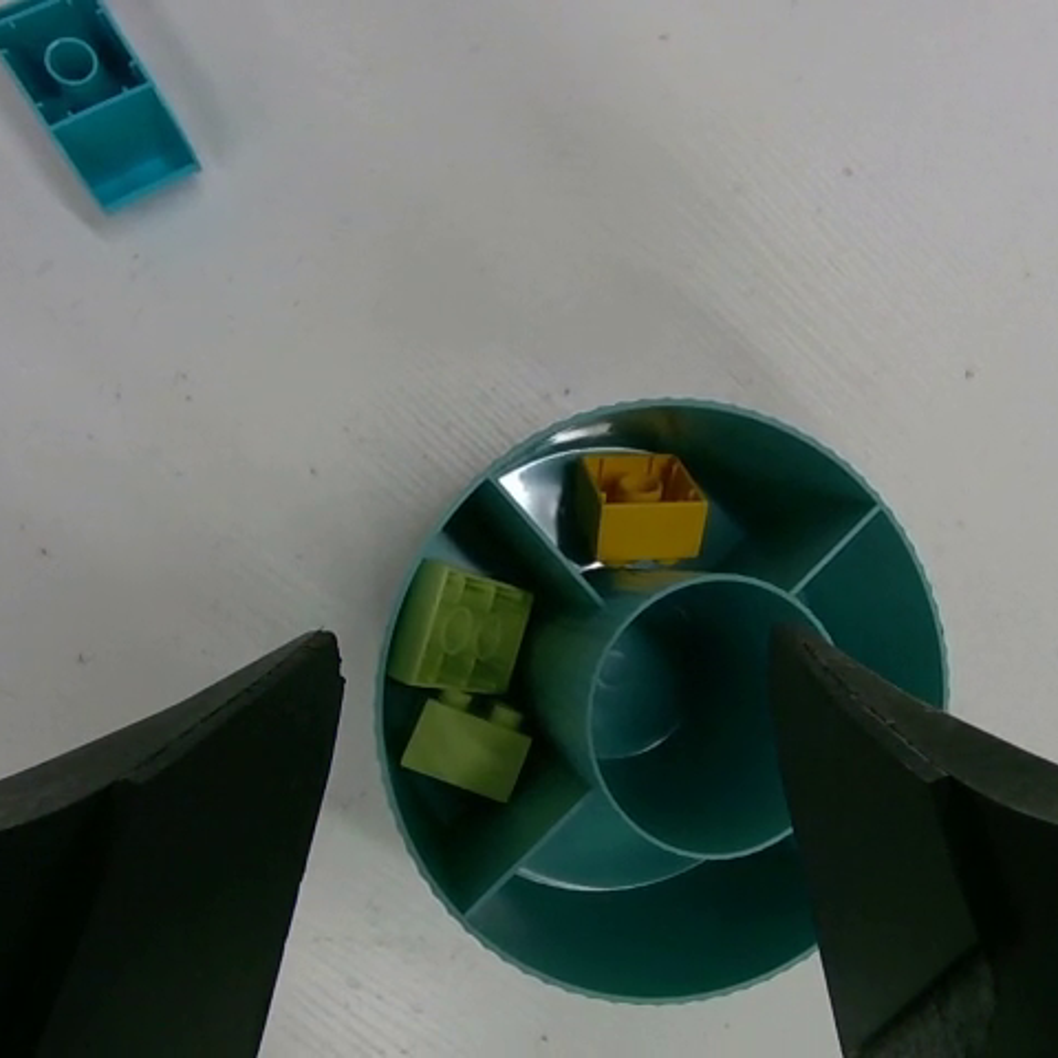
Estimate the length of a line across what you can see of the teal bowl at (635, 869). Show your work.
Physical size ~ 14.7 cm
Opposite edges: (505, 958), (790, 431)
Apparent size = sqrt((790 - 505)**2 + (958 - 431)**2) = 599 px
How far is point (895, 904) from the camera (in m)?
0.089
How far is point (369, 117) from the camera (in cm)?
29.2
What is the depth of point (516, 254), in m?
0.302
